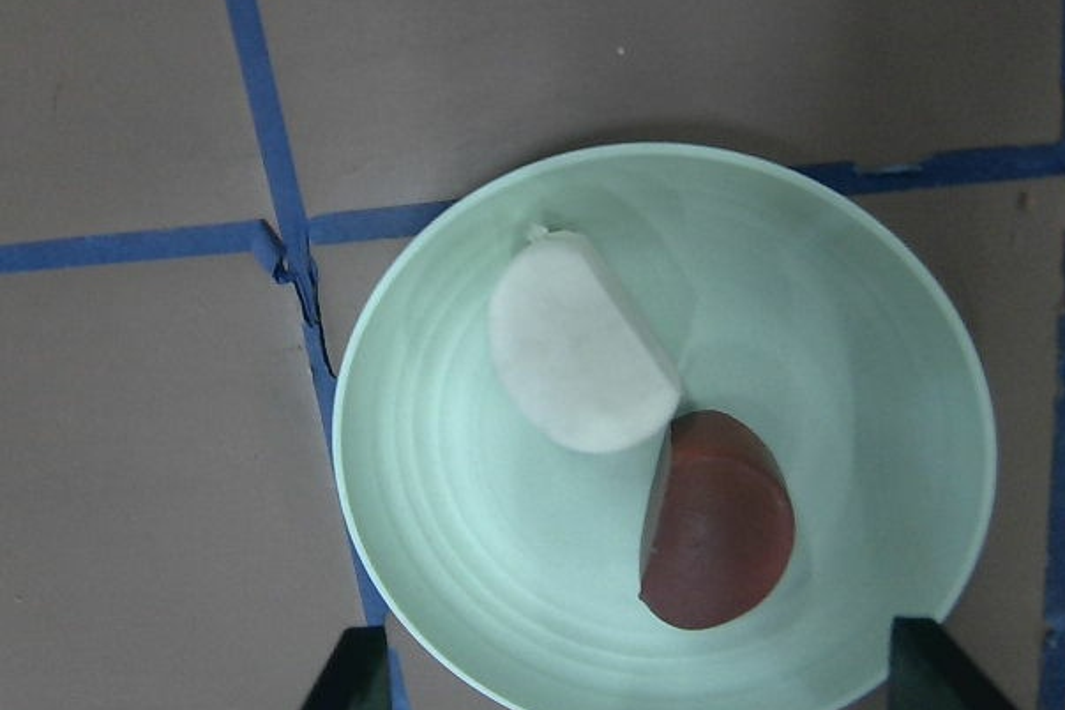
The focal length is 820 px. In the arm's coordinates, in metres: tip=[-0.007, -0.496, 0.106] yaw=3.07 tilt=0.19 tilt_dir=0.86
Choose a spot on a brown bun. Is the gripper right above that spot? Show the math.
Brown bun: pixel (717, 518)
Spot straight below the gripper: (647, 438)
Error right in the picture ≈ 0.020 m
Error up in the picture ≈ -0.010 m
Picture right, in the arm's axes = (cos(yaw), sin(yaw)) = (cos(3.07), sin(3.07)) = (-0.997, 0.072)
Picture up, in the arm's axes = (-sin(yaw), cos(yaw)) = (-0.072, -0.997)
Move = error right × picture right + error up × picture up = 0.020 × (-0.997, 0.072) + (-0.010) × (-0.072, -0.997) = (-0.019, 0.011) m
Goal = tip + move = (-0.007, -0.496) + (-0.019, 0.011) = (-0.026, -0.485) m
Length of the move = √((-0.019)² + 0.011²) = 0.022 m
Lined up (within 0.02 m)? 0.022 ≥ 0.02, so no
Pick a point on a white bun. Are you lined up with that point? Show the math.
White bun: pixel (578, 362)
Spot straight below the gripper: (647, 438)
Error right in the picture ≈ -0.019 m
Error up in the picture ≈ 0.034 m
Picture right, in the arm's axes = (cos(yaw), sin(yaw)) = (cos(3.07), sin(3.07)) = (-0.997, 0.072)
Picture up, in the arm's axes = (-sin(yaw), cos(yaw)) = (-0.072, -0.997)
Move = error right × picture right + error up × picture up = -0.019 × (-0.997, 0.072) + 0.034 × (-0.072, -0.997) = (0.016, -0.035) m
Goal = tip + move = (-0.007, -0.496) + (0.016, -0.035) = (0.009, -0.531) m
Length of the move = √(0.016² + (-0.035)²) = 0.038 m
Lined up (within 0.02 m)? 0.038 ≥ 0.02, so no
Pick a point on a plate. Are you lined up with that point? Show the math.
Plate: pixel (848, 366)
Spot straight below the gripper: (647, 438)
Error right in the picture ≈ 0.060 m
Error up in the picture ≈ 0.026 m
Picture right, in the arm's axes = (cos(yaw), sin(yaw)) = (cos(3.07), sin(3.07)) = (-0.997, 0.072)
Picture up, in the arm's axes = (-sin(yaw), cos(yaw)) = (-0.072, -0.997)
Move = error right × picture right + error up × picture up = 0.060 × (-0.997, 0.072) + 0.026 × (-0.072, -0.997) = (-0.062, -0.022) m
Goal = tip + move = (-0.007, -0.496) + (-0.062, -0.022) = (-0.069, -0.518) m
Length of the move = √((-0.062)² + (-0.022)²) = 0.066 m
Lined up (within 0.02 m)? 0.066 ≥ 0.02, so no
